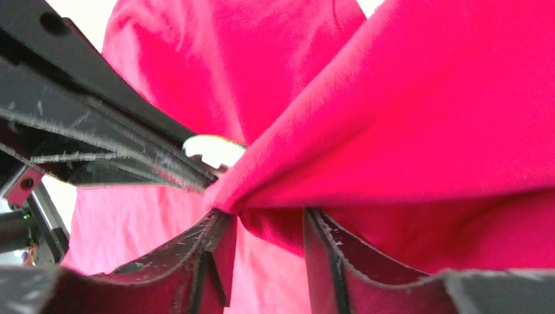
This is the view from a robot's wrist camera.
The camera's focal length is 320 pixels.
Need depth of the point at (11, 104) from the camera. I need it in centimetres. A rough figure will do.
10
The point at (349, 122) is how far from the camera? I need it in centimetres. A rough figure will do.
11
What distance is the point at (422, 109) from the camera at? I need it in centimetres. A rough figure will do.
12
